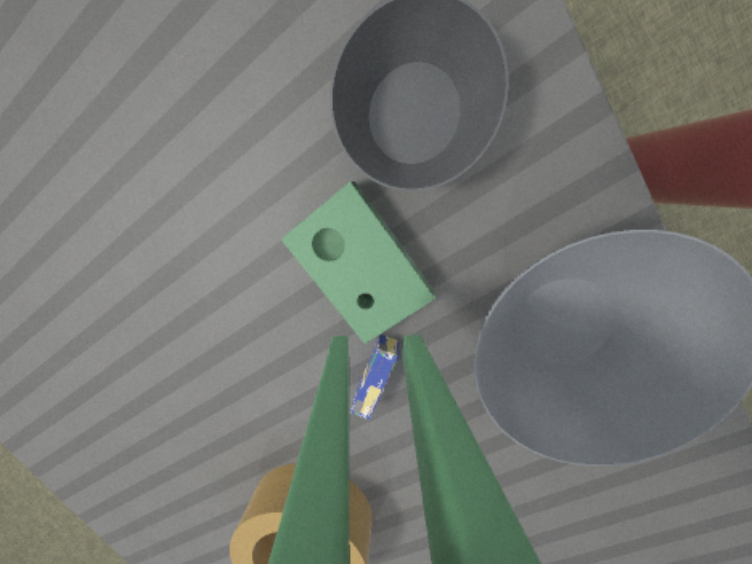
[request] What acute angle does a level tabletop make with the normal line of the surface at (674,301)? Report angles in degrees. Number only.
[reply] 37
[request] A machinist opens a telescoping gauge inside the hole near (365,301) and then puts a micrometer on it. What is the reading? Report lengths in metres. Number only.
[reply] 0.011
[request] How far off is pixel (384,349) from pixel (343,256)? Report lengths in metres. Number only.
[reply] 0.070
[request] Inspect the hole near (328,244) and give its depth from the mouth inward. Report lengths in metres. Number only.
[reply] 0.009
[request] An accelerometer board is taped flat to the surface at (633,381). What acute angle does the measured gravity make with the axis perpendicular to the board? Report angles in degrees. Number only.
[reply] 52
